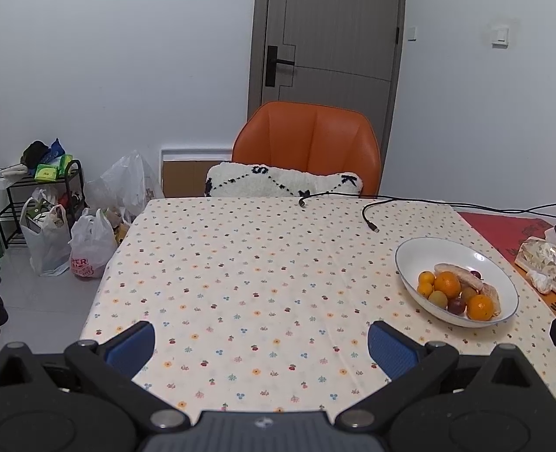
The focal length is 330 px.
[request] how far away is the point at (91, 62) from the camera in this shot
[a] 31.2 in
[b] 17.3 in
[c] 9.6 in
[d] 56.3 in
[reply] [d]
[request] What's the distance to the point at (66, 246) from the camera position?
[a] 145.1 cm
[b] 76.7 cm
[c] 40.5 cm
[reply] [a]
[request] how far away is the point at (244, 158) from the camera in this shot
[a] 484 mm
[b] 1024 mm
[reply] [b]
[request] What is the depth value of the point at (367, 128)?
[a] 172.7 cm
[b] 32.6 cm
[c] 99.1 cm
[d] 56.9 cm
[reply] [c]
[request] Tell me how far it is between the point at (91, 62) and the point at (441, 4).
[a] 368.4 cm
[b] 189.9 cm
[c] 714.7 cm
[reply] [b]
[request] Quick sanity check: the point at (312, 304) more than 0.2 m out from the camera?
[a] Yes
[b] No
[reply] [a]
